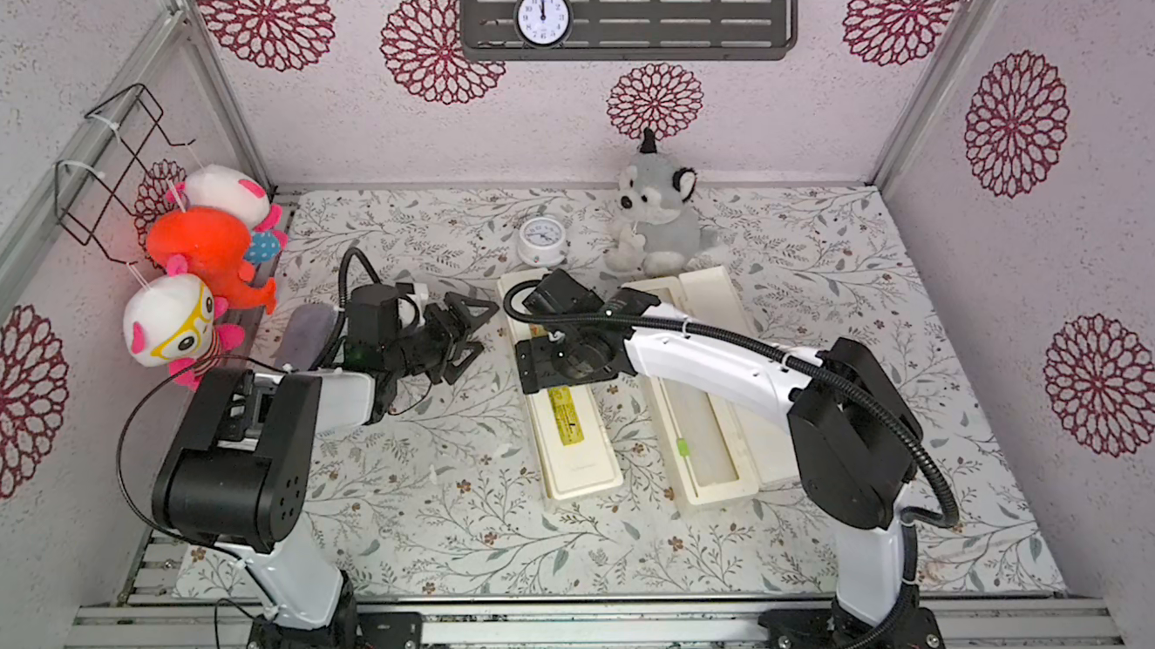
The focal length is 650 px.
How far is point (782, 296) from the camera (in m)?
1.086
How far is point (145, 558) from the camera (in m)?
0.844
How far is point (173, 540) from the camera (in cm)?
86.0
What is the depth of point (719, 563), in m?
0.821
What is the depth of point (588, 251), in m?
1.149
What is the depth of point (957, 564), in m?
0.821
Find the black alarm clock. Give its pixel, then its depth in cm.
(541, 7), 91.1 cm
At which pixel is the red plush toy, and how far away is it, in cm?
(212, 242), 89.0 cm
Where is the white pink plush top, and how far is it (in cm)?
(229, 190), 96.5 cm
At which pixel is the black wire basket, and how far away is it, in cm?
(112, 138), 79.4 cm
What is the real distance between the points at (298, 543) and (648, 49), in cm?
77.1
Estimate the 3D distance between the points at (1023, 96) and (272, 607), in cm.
113.1
